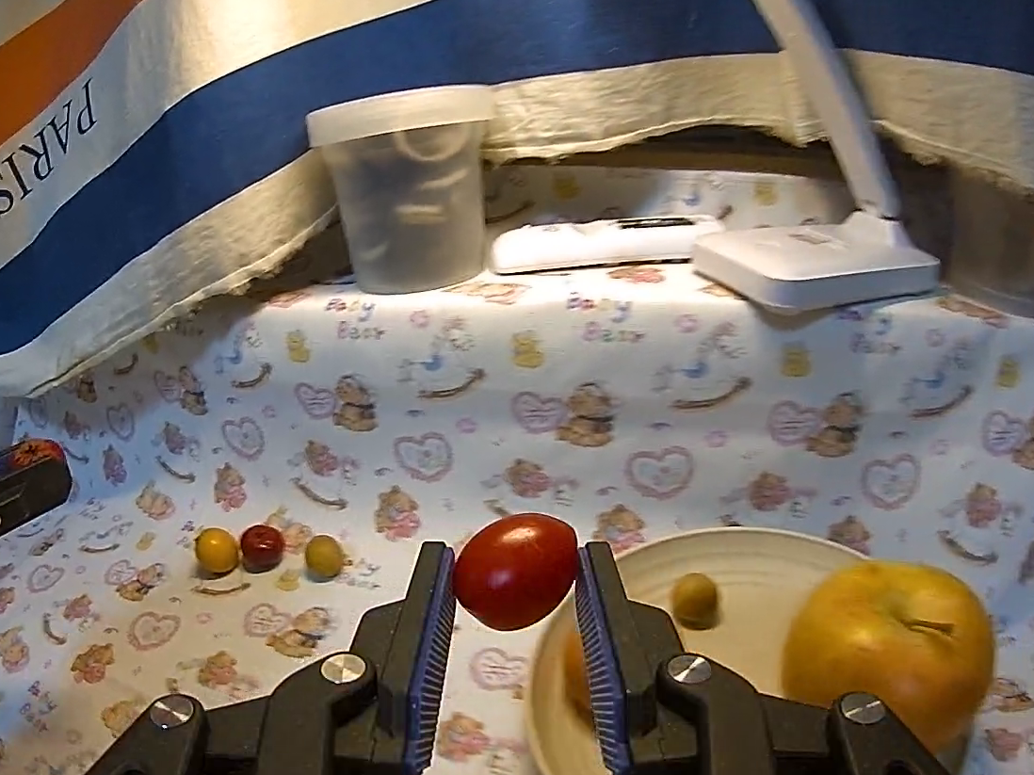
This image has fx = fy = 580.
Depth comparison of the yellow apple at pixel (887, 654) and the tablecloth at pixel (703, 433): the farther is the tablecloth.
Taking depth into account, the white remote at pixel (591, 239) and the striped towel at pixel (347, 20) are 209 mm apart.
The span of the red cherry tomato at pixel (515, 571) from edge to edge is 27 mm.
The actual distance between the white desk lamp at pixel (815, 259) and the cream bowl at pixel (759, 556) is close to 153 mm.
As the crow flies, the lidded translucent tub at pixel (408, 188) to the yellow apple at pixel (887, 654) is 290 mm.
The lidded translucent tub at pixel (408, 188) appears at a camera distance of 277 mm.
